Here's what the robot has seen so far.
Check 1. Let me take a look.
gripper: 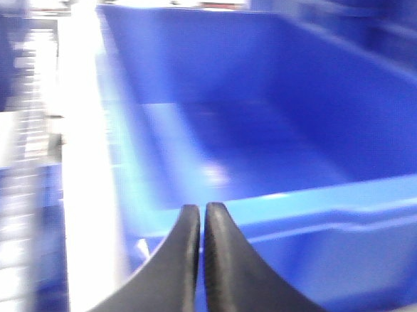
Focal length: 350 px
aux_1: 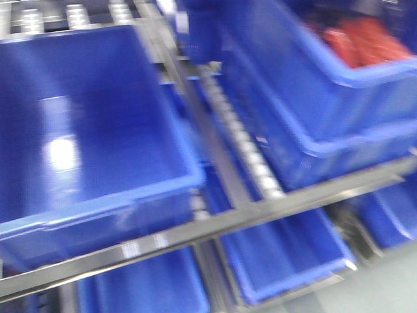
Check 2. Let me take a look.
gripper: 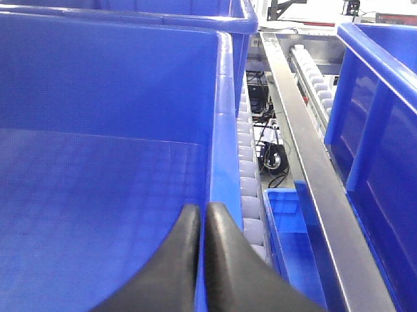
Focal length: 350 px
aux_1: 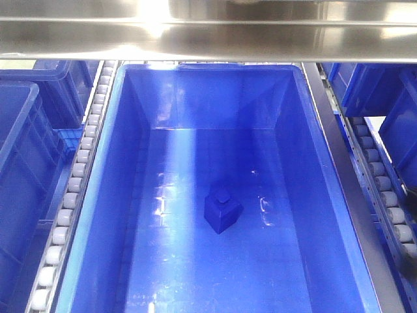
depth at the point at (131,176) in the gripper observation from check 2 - 420mm
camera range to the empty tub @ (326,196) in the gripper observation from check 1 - 192mm
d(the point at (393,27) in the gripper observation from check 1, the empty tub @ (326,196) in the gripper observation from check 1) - 635mm
